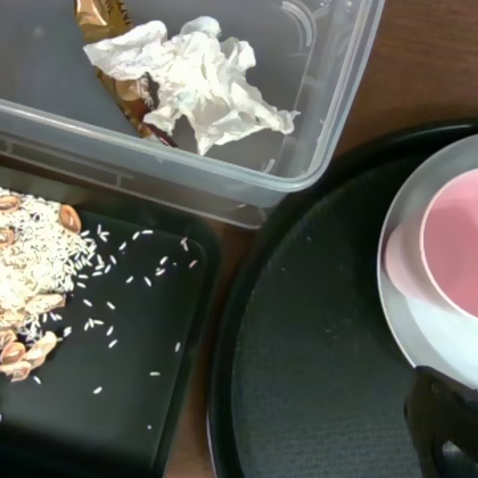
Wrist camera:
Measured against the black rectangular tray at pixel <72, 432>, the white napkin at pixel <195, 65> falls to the right in the image.
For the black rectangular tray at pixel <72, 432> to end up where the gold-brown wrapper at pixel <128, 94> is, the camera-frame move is 3.6 centimeters right, 22.1 centimeters up and 0.4 centimeters forward.
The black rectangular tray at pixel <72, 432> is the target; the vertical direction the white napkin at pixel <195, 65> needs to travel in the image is down.
